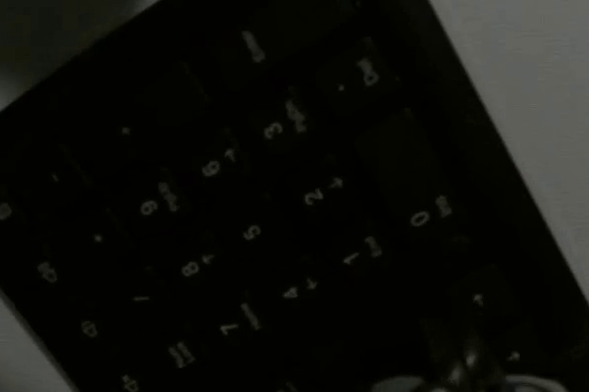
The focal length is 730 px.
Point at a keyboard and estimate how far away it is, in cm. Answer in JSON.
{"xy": [241, 199], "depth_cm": 18.6}
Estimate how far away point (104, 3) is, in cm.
19.3
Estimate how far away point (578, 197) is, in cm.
19.4
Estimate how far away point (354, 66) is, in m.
0.173
